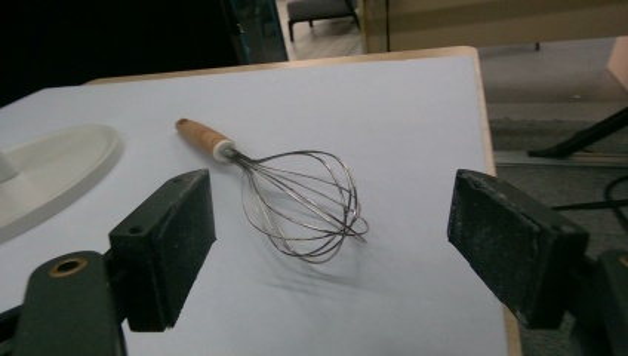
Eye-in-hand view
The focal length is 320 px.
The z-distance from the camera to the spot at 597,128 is 106.7 cm.
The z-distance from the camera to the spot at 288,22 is 309.5 cm.
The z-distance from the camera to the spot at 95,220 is 24.6 cm.
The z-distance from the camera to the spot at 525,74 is 181.4 cm.
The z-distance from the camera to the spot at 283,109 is 34.2 cm.
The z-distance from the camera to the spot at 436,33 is 135.1 cm.
